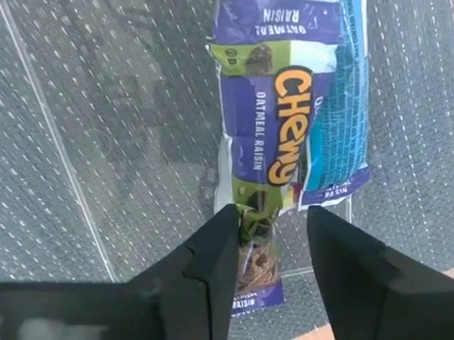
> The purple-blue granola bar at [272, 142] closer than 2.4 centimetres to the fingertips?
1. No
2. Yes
1
